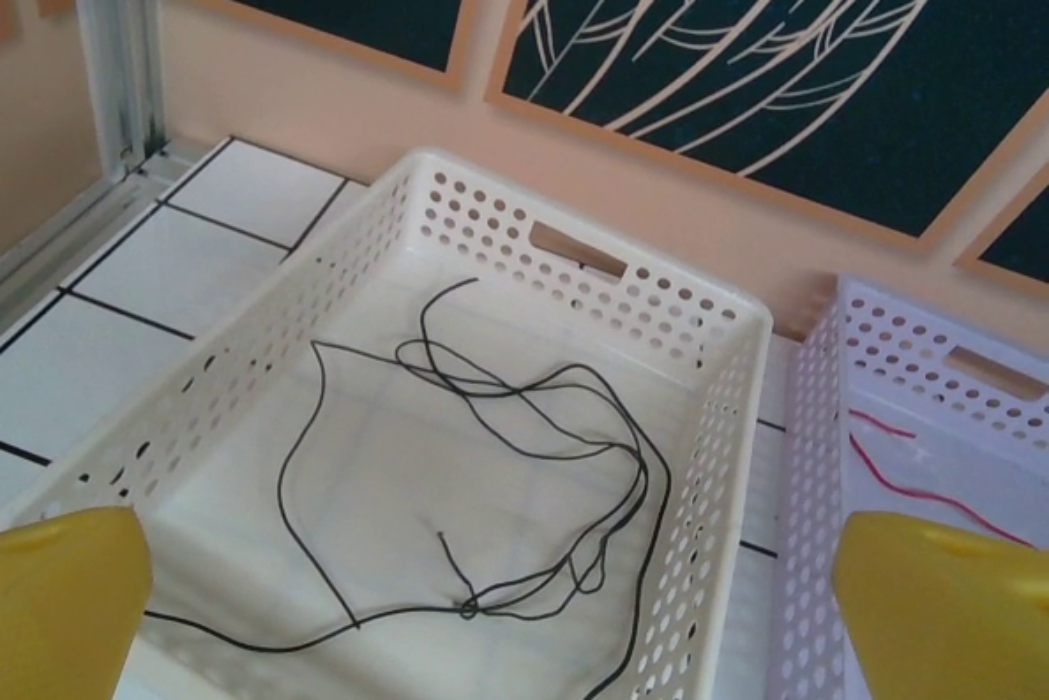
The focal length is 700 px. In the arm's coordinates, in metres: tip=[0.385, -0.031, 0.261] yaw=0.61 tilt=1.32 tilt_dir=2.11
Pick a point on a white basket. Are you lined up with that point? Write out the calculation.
White basket: pixel (399, 467)
Where the gripper would land, going straight down: below the image
Error right in the image ~ 0.016 m
Error up in the image ~ 0.174 m
Image right, in the arm's axes = (cos(yaw), sin(yaw)) = (cos(0.61), sin(0.61)) = (0.820, 0.573)
Image up, in the arm's axes = (-sin(yaw), cos(yaw)) = (-0.573, 0.820)
Move = error right * image right + error up * image up = 0.016 * (0.820, 0.573) + 0.174 * (-0.573, 0.820) = (-0.087, 0.152) m
New position = tip + move = (0.385, -0.031) + (-0.087, 0.152) = (0.298, 0.121) m
Length of the move = sqrt((-0.087)**2 + 0.152**2) = 0.175 m
Lined up (within 0.02 m)? 0.175 >= 0.02, so no
